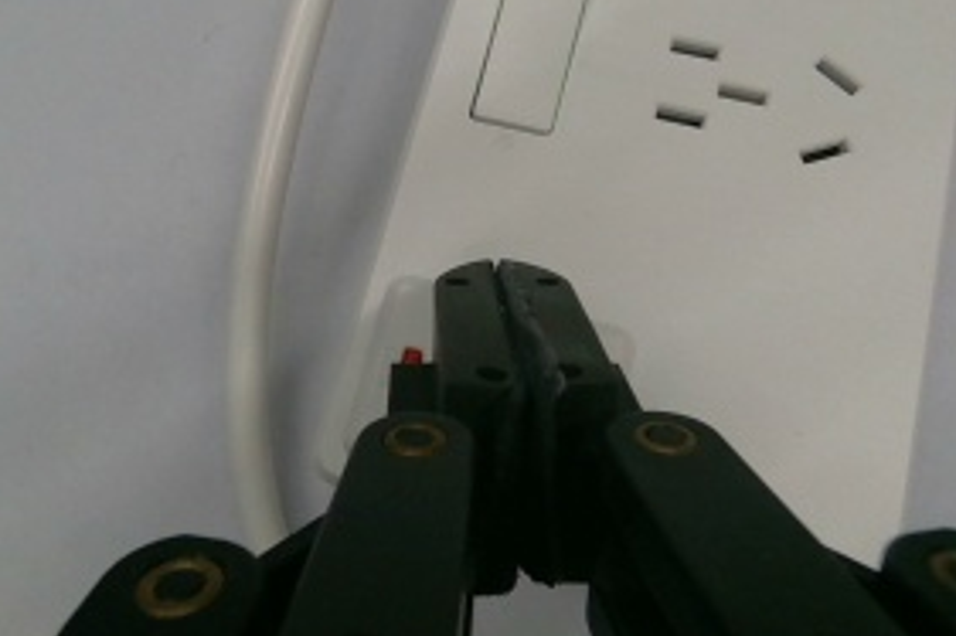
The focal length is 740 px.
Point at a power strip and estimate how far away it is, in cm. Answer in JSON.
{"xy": [688, 113], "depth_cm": 11.7}
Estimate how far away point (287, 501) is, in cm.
13.3
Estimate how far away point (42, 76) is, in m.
0.154
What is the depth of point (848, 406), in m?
0.107
